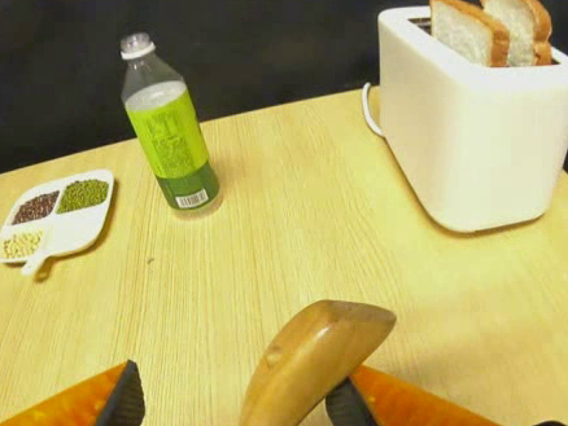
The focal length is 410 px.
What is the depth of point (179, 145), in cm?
36.9
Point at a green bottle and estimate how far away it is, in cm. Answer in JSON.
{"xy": [153, 88], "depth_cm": 34.4}
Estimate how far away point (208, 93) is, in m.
0.612
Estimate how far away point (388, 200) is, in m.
0.372
